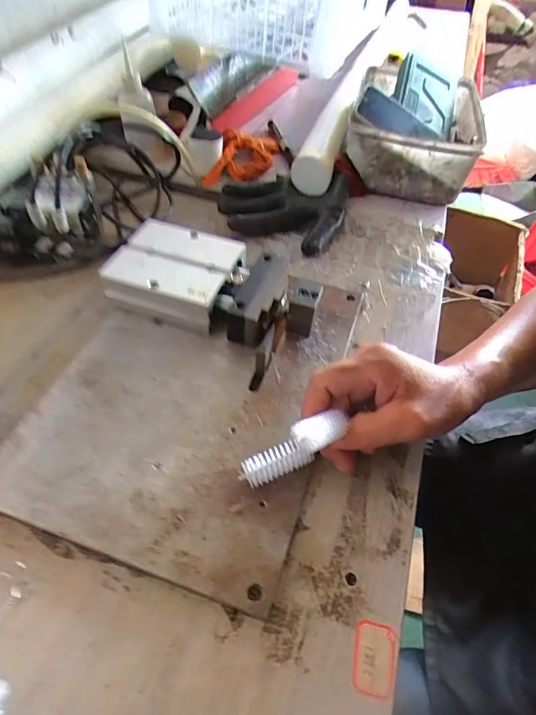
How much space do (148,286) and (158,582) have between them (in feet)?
0.787

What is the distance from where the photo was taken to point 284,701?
240 millimetres

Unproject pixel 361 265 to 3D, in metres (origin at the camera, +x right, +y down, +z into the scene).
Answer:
(0.112, -0.110, 0.503)

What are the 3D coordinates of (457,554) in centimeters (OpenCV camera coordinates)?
(20.2, 21.0, 45.0)

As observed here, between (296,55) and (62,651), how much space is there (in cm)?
72.7

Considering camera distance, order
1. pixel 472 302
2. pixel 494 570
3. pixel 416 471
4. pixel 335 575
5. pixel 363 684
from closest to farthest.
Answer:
pixel 363 684 → pixel 335 575 → pixel 416 471 → pixel 494 570 → pixel 472 302

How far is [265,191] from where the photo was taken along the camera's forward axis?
54.4 cm

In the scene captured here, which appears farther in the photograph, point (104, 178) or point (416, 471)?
point (104, 178)

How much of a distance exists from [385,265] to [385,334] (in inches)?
4.49

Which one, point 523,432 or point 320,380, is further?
point 523,432

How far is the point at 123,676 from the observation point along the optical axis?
0.242 m

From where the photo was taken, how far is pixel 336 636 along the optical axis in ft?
0.855

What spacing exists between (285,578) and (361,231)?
1.339 ft

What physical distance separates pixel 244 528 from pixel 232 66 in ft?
2.027

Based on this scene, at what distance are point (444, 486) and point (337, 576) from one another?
26.3 centimetres

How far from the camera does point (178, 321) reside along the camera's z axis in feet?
1.316

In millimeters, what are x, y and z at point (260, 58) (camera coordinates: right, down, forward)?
(-12, -453, 640)

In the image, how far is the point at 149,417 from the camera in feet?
1.110

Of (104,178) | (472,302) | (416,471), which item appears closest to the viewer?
(416,471)

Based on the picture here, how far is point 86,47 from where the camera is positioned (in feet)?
1.844

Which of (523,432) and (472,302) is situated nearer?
(523,432)

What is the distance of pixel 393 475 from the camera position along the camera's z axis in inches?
13.07

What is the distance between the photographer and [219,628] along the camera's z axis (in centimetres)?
26.1
